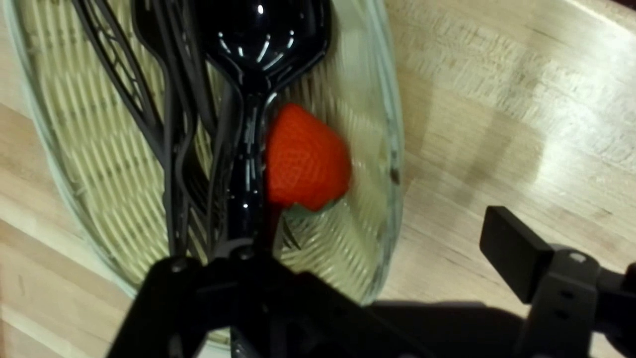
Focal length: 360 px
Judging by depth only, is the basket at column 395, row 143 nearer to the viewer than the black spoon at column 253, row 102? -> yes
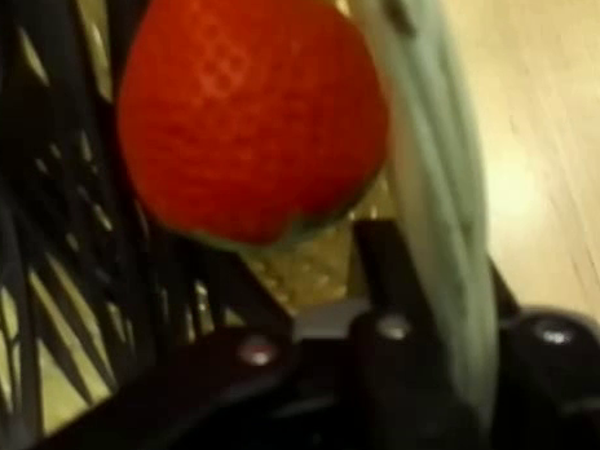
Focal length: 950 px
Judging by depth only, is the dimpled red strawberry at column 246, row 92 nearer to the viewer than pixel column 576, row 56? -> yes
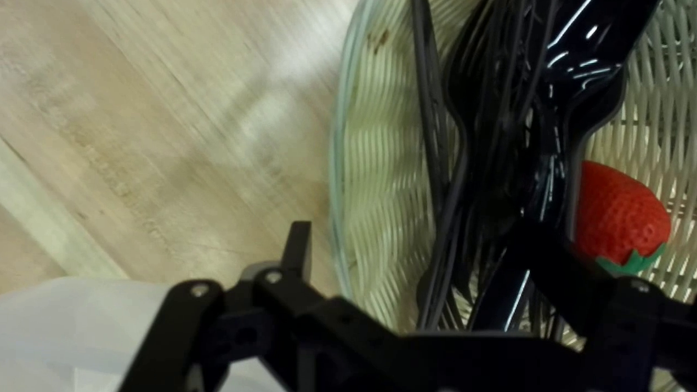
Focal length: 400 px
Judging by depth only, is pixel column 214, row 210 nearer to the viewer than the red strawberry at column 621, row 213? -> no
